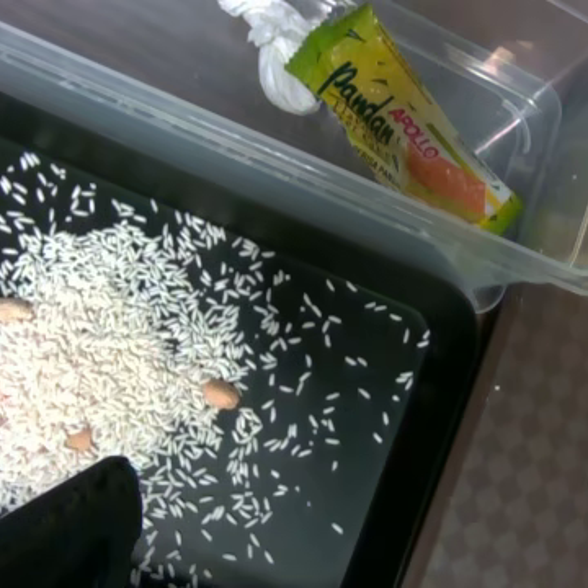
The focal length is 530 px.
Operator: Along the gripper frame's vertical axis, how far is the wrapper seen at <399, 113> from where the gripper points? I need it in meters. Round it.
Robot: It's 0.04 meters up in the gripper's frame.
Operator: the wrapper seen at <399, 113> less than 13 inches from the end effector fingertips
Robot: yes
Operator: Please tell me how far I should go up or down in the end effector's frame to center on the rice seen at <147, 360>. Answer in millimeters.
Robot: Move the gripper 65 millimeters down.
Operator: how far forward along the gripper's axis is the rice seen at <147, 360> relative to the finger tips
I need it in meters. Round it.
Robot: The rice seen at <147, 360> is 0.14 meters ahead.
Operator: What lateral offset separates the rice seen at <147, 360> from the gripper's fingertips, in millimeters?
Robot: 100 millimeters left, approximately.
